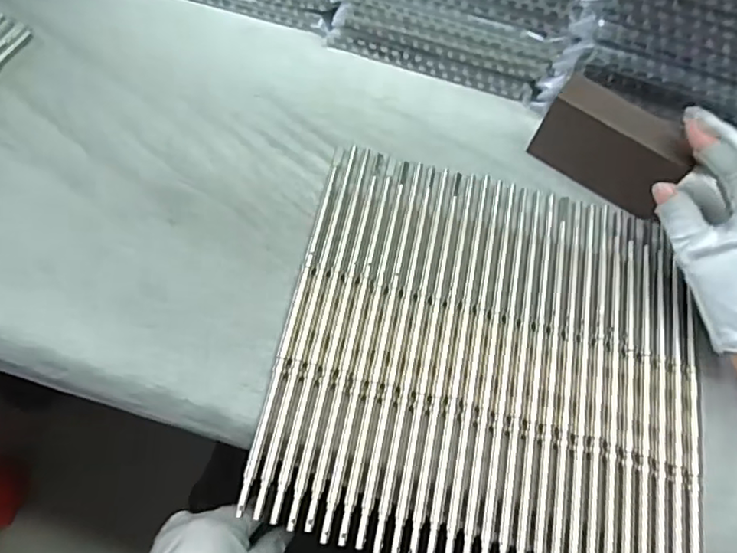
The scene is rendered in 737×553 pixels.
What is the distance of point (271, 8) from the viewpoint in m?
0.49

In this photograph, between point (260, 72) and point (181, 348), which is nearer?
point (181, 348)

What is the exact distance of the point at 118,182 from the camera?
41.9 centimetres

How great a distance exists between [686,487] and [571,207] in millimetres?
199

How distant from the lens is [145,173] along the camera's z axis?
0.42 m

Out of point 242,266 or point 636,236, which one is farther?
point 636,236

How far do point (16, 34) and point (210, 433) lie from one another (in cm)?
35.7

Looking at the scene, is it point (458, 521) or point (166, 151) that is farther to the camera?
point (166, 151)

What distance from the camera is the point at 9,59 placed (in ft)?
1.48

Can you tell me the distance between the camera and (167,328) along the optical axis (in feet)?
1.24

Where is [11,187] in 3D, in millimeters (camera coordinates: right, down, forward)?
(-247, -62, 397)

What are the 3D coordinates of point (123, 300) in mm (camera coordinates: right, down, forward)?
(-161, 16, 382)

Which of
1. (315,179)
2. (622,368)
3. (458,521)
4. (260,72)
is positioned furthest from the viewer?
(260,72)

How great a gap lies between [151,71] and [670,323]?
42.5 cm

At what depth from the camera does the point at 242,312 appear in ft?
1.27

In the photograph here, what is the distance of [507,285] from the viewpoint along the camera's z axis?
0.41 meters

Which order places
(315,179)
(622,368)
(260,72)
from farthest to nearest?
(260,72), (315,179), (622,368)

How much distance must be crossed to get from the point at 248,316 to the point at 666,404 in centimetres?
27.1

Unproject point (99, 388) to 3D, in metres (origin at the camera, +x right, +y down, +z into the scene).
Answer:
(-0.168, 0.070, 0.363)

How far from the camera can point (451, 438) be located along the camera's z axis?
36.1 cm

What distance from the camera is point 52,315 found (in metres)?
0.37

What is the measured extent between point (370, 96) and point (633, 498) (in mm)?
333

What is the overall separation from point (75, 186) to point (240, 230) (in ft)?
0.40
